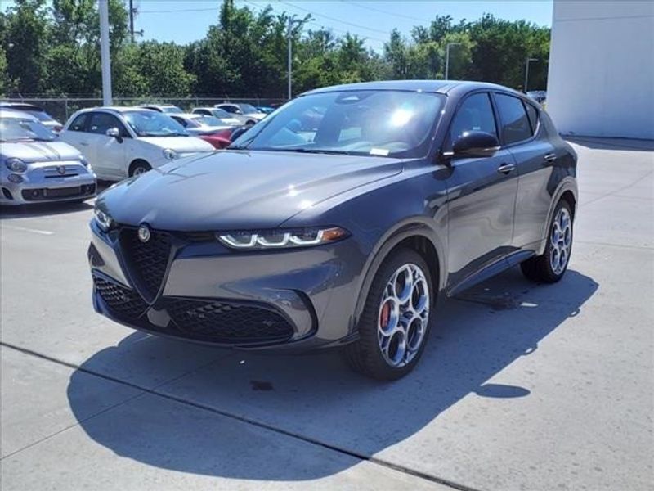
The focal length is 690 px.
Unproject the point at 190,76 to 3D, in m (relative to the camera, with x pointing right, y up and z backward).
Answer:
(-9.31, 11.54, -47.31)

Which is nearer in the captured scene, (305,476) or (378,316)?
(305,476)

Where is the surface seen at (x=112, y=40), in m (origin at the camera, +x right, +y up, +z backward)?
(-14.95, 14.27, -48.22)

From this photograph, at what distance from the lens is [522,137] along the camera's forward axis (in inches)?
220

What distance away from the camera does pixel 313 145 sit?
4.70 m

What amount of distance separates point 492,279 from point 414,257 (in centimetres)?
250

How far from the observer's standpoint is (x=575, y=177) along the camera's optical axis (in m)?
6.26

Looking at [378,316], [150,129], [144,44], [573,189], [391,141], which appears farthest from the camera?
[144,44]

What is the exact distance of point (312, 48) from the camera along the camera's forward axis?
69.9m

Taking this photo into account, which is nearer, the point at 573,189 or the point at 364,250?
the point at 364,250

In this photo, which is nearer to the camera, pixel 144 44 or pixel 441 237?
pixel 441 237

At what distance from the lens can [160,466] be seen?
3176 mm

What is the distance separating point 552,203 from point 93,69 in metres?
40.3

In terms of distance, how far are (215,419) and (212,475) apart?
1.75 feet

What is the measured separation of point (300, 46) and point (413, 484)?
59.7m

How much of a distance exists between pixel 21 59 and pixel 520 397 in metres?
43.9

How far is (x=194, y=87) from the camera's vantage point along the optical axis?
48688 mm

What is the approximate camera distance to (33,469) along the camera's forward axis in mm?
3236

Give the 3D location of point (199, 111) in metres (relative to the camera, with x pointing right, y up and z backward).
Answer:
(-5.58, 5.83, -30.19)

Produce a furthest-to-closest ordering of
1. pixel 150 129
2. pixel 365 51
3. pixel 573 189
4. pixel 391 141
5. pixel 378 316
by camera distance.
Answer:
pixel 365 51
pixel 150 129
pixel 573 189
pixel 391 141
pixel 378 316

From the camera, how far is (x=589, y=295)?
575cm

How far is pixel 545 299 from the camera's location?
565cm

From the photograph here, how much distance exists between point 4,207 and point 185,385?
847 centimetres
